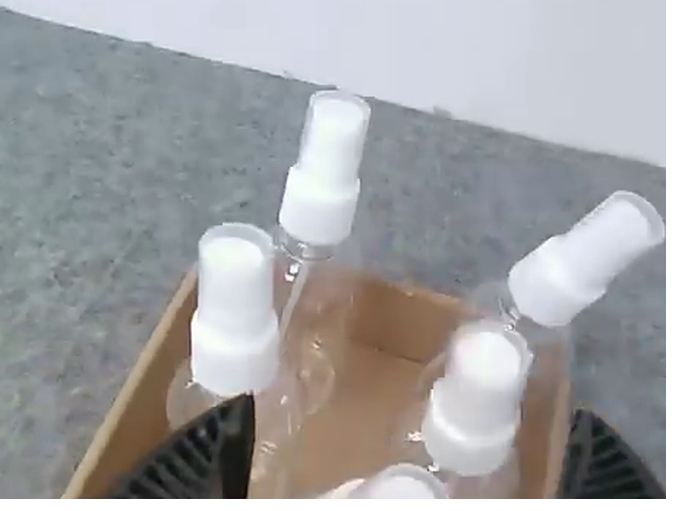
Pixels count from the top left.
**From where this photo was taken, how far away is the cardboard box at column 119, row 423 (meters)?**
About 0.264 metres.

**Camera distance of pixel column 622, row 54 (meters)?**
About 0.462 metres.

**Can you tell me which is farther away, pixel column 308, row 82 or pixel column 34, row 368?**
Pixel column 308, row 82.

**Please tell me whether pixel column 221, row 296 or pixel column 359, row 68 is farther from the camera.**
Pixel column 359, row 68.

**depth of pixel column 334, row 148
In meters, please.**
About 0.245 metres.

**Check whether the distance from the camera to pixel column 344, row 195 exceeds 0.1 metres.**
Yes.

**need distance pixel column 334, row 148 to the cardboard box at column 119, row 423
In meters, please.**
About 0.140 metres.

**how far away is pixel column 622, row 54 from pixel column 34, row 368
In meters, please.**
About 0.423 metres.

